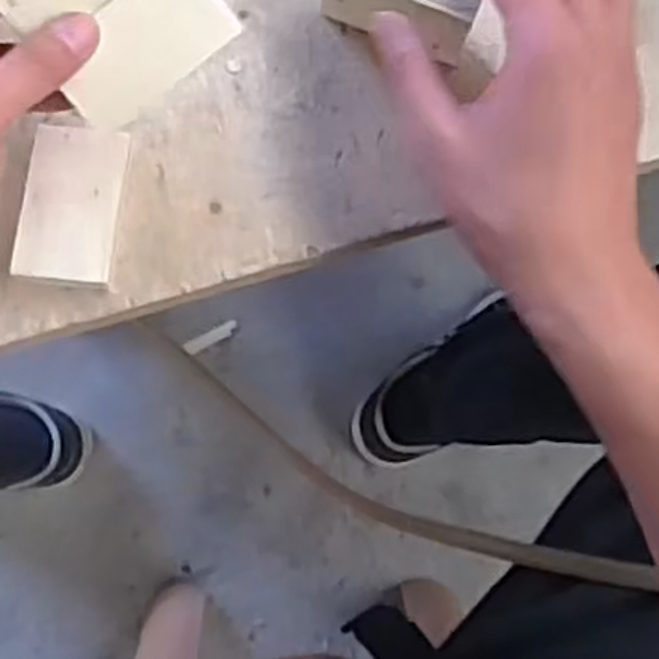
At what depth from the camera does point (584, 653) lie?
52.1 centimetres

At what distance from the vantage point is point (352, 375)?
1.231 metres

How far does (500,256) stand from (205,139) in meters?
0.170

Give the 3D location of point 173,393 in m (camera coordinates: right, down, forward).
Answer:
(-0.193, 0.075, 1.235)

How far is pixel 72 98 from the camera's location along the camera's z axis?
1.312 ft

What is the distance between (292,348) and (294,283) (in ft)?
0.262

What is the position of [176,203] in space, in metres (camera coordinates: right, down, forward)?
(-0.075, -0.062, 0.475)

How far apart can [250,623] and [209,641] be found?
0.128 metres

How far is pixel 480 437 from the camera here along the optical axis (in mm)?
1058

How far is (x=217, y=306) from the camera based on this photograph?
126.7cm

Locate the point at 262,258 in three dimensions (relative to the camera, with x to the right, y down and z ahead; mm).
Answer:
(-32, -35, 469)

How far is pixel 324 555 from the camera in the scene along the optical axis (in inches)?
47.78

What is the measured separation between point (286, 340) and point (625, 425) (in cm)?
87.0

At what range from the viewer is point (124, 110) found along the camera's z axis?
1.325 feet

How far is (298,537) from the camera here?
1220 mm

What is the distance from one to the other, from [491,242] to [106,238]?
0.180m

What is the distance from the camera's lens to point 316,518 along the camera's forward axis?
1220 millimetres

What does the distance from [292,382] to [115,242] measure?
77.7 centimetres
